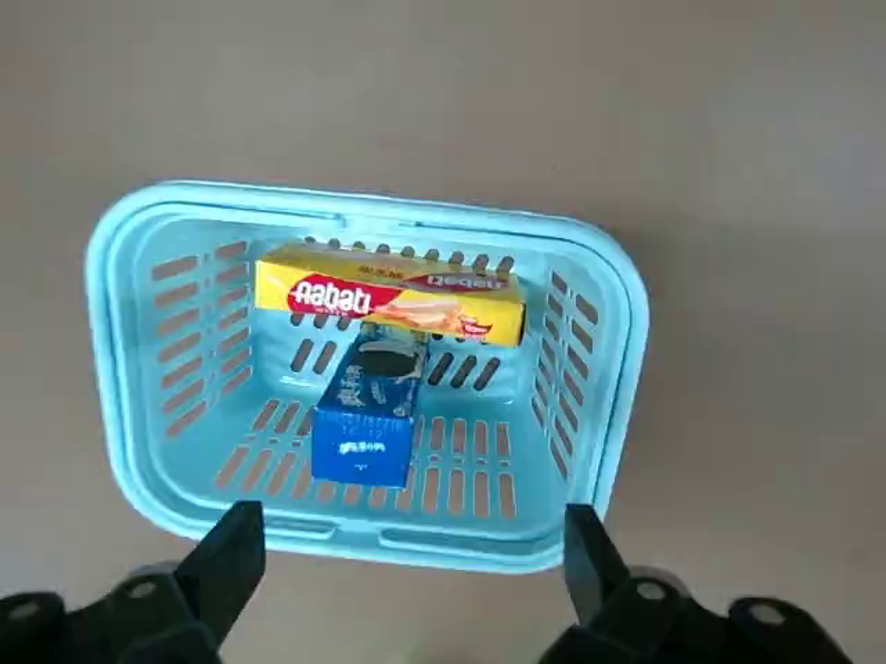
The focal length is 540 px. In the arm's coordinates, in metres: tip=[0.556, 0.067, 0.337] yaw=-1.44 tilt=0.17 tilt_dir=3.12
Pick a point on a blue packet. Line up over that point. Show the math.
Blue packet: at (364, 418)
Going straight down, the gripper lands at: (448, 311)
Offset right in the picture ≈ -0.049 m
Offset up in the picture ≈ -0.049 m
Picture right, in the arm's axes = (cos(yaw), sin(yaw)) = (cos(-1.44), sin(-1.44)) = (0.130, -0.991)
Picture up, in the arm's axes = (-sin(yaw), cos(yaw)) = (0.991, 0.130)
Move = offset right × picture right + offset up × picture up = -0.049 × (0.130, -0.991) + (-0.049) × (0.991, 0.130) = (-0.055, 0.042) m
Goal = tip + move = (0.556, 0.067) + (-0.055, 0.042) = (0.501, 0.109) m
Distance to move = √((-0.055)² + 0.042²) = 0.069 m
Lined up before the move (within 0.02 m)? 0.069 ≥ 0.02, so no
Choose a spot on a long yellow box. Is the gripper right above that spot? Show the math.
Long yellow box: at (417, 293)
Going straight down, the gripper lands at: (448, 311)
Offset right in the picture ≈ -0.023 m
Offset up in the picture ≈ 0.012 m
Picture right, in the arm's axes = (cos(yaw), sin(yaw)) = (cos(-1.44), sin(-1.44)) = (0.130, -0.991)
Picture up, in the arm's axes = (-sin(yaw), cos(yaw)) = (0.991, 0.130)
Move = offset right × picture right + offset up × picture up = -0.023 × (0.130, -0.991) + 0.012 × (0.991, 0.130) = (0.009, 0.024) m
Goal = tip + move = (0.556, 0.067) + (0.009, 0.024) = (0.565, 0.091) m
Distance to move = √(0.009² + 0.024²) = 0.026 m
Lined up (within 0.02 m)? 0.026 ≥ 0.02, so no
